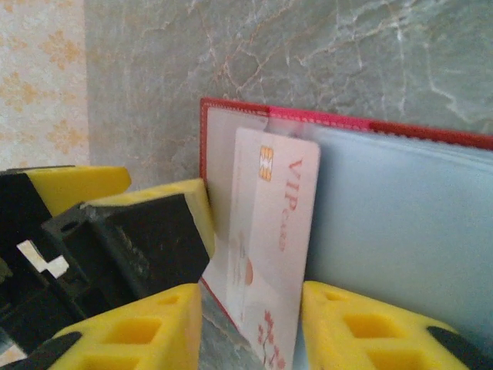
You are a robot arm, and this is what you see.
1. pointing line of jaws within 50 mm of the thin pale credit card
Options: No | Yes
Yes
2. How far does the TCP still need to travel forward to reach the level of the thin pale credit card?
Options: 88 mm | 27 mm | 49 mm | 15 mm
27 mm
